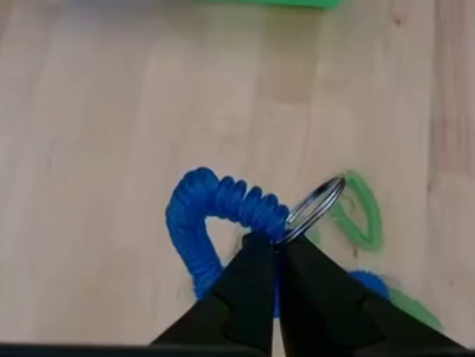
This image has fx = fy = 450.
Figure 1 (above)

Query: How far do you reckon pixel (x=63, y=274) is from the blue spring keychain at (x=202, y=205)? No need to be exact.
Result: 0.26 m
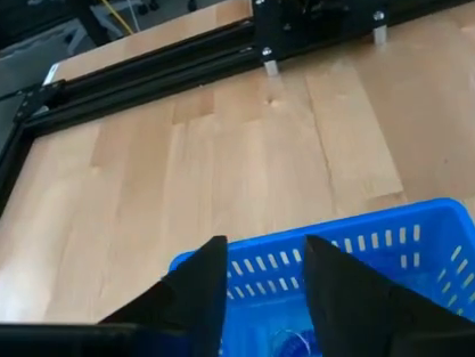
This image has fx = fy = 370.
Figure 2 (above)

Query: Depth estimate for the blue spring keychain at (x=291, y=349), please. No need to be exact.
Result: 0.21 m
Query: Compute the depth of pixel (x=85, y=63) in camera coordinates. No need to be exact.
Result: 0.53 m
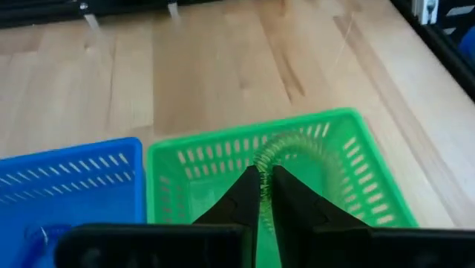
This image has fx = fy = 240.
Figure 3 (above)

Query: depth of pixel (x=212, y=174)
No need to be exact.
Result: 0.20 m
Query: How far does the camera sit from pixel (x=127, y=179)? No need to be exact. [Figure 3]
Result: 0.20 m
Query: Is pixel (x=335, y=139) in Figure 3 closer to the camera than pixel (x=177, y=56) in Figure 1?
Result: yes
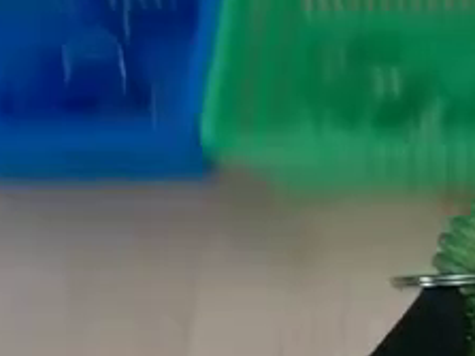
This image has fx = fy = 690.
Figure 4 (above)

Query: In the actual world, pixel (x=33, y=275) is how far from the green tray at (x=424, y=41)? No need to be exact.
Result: 0.19 m
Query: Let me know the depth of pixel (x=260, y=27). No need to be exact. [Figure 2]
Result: 0.39 m
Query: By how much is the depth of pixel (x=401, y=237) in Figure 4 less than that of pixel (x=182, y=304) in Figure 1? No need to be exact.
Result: 0.07 m
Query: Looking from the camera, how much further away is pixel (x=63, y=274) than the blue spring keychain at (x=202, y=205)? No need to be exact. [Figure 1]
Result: 0.22 m
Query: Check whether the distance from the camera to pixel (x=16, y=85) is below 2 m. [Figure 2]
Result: no
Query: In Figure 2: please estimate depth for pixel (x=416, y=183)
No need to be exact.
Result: 0.25 m
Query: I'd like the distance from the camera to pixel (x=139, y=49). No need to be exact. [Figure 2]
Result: 0.50 m
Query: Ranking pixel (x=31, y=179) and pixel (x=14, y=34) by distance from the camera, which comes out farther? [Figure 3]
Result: pixel (x=14, y=34)
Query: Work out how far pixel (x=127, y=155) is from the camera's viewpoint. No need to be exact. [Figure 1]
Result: 0.36 m
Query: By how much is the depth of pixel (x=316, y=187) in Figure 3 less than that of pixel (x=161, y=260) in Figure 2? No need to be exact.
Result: 0.08 m
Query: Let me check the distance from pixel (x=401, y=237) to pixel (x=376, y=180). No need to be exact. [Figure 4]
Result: 0.03 m
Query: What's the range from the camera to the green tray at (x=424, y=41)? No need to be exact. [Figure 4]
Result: 0.29 m
